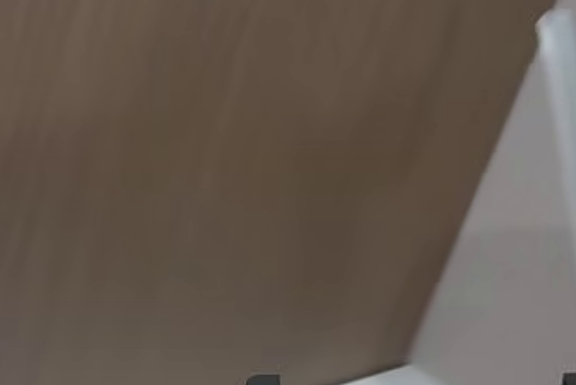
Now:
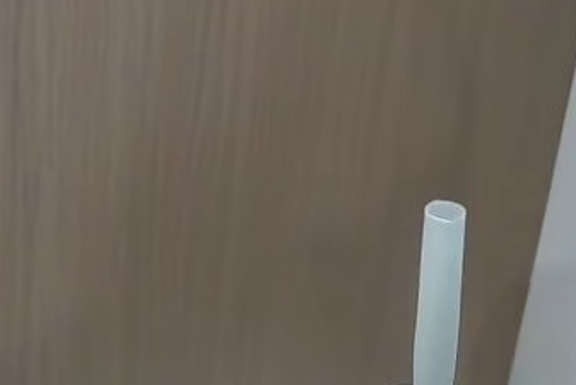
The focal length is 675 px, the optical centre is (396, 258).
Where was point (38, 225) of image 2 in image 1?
[78, 10]
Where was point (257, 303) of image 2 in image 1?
[235, 166]
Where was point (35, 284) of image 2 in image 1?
[60, 67]
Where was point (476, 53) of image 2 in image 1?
[462, 6]
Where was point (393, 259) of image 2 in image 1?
[354, 172]
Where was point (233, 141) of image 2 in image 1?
[254, 1]
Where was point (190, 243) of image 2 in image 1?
[196, 84]
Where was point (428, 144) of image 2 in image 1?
[406, 74]
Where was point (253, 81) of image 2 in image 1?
out of view
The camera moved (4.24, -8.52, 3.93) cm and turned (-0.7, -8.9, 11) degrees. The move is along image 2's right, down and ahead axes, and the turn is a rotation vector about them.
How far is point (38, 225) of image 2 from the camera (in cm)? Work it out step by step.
In image 1: (78, 10)
Lens distortion: small
Without the rotation = (78, 10) rotated by (0.7, 8.9, -11) degrees = (158, 68)
Parallax in y = 68 - 225 = -157 px
Pixels from centre = 68 - 258 = -190 px
Depth = (focal length · move down - pixels from centre · move ahead) / parallax = (675 · (-8.52) - (-190) · 3.93) / (-157) = (-5751 - (-746.7)) / (-157) = -5004.3 / (-157) = 31.9 cm
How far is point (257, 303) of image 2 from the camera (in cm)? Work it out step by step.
In image 1: (235, 166)
Lens distortion: small
Without the rotation = (235, 166) rotated by (0.7, 8.9, -11) degrees = (327, 182)
Parallax in y = 182 - 303 = -121 px
Pixels from centre = 182 - 258 = -76 px
Depth = (focal length · move down - pixels from centre · move ahead) / parallax = (675 · (-8.52) - (-76) · 3.93) / (-121) = (-5751 - (-298.68)) / (-121) = -5452.32 / (-121) = 45.1 cm
